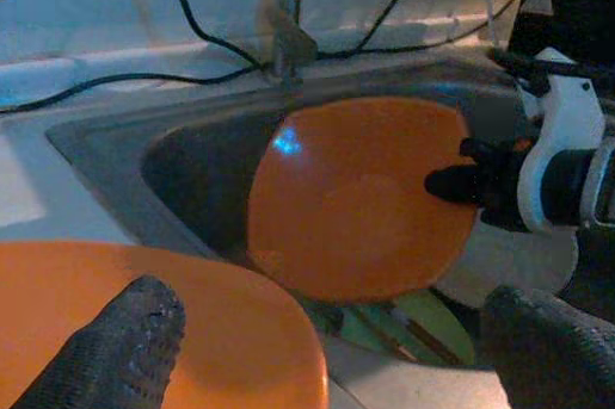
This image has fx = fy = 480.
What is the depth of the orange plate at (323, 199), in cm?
41.3
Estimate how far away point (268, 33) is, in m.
0.527
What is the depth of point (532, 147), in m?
0.285
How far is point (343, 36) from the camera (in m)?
0.601
